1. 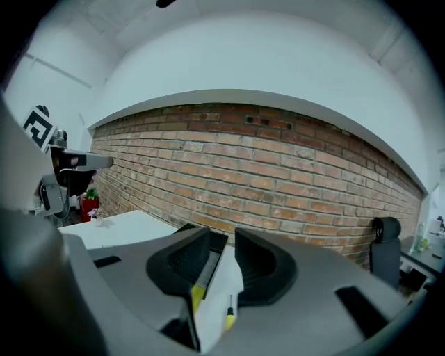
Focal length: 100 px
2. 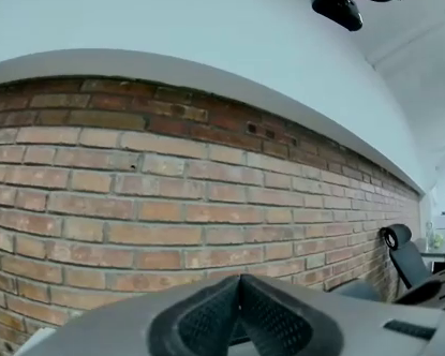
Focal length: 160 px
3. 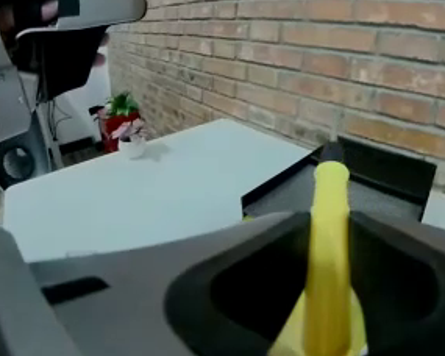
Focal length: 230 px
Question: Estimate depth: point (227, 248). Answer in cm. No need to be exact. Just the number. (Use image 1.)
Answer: 42

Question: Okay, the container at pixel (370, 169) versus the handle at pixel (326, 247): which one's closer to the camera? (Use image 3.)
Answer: handle

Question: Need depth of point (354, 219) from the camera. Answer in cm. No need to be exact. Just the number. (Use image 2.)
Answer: 63

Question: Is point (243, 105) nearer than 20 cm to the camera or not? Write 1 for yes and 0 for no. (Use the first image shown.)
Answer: 0

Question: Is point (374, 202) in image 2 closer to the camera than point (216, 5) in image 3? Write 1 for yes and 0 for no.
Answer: 0

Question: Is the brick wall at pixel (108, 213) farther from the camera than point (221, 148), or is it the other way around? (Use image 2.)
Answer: point (221, 148)

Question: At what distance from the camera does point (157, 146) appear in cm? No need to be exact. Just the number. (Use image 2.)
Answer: 42

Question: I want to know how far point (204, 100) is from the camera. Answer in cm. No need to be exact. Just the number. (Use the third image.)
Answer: 83

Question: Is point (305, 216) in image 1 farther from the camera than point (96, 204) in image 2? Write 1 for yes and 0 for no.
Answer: 1

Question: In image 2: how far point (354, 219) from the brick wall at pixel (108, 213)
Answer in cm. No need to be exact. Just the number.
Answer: 97

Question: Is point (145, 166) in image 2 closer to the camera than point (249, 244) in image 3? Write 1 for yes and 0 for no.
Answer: 0

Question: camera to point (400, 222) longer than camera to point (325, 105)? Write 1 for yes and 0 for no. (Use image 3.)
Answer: 0

